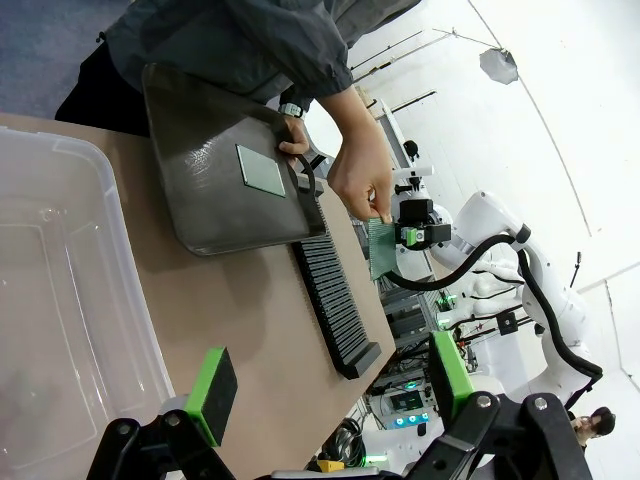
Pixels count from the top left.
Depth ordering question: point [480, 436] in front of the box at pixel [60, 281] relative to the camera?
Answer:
yep
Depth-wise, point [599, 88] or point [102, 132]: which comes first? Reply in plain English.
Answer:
Point [102, 132] is closer to the camera.
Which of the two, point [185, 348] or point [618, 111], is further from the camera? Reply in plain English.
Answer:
Point [618, 111].
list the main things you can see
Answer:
A clear plastic bin, a dark grey tray, green rectangular plates, a black slotted rack, a brown table, white robot arms, a person in a dark jacket and green-tipped gripper fingers.
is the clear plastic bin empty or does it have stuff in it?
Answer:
The clear plastic bin looks empty.
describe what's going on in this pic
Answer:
A sideways view of a lab where a person in a dark jacket holds a grey tray with a green plate on it and has a hand on another green plate at a white robot arm's gripper, next to a black slotted rack and a clear bin on a table.
